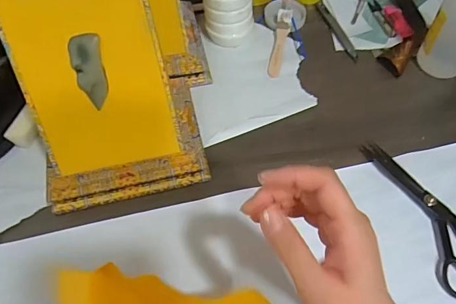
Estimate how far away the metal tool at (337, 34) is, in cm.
66.4
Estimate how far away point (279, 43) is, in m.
0.621
